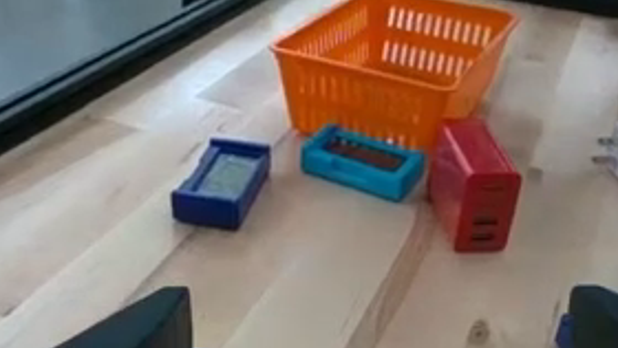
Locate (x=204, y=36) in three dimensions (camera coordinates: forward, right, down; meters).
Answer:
(0.578, -0.084, -0.110)

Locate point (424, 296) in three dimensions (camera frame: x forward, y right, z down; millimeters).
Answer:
(317, 52, 55)

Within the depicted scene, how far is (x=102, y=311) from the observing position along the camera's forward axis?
0.300 meters

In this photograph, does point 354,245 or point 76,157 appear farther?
point 76,157

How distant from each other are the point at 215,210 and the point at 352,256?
7.1cm

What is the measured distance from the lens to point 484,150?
34.2 cm

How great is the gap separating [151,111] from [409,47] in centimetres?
19.2

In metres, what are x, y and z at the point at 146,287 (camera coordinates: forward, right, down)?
(0.316, -0.071, 0.050)

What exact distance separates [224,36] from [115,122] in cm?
16.2

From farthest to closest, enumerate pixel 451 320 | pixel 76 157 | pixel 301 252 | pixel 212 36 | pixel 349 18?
1. pixel 212 36
2. pixel 349 18
3. pixel 76 157
4. pixel 301 252
5. pixel 451 320

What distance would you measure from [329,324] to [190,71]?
0.277 m

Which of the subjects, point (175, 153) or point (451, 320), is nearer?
point (451, 320)

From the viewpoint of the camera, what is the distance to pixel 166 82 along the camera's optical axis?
1.640 ft

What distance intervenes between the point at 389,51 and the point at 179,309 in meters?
0.451

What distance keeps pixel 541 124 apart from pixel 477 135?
0.139 metres

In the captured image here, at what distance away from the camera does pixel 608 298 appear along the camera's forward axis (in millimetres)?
97

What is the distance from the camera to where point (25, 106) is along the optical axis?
42.5 centimetres

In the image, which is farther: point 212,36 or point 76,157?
point 212,36

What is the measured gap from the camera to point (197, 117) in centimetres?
45.9

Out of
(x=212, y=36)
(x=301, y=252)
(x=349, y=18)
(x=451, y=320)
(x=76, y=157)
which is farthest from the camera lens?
(x=212, y=36)

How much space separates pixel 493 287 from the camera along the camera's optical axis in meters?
0.324

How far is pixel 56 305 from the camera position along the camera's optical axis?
30.3cm

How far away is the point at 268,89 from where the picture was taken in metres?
0.500
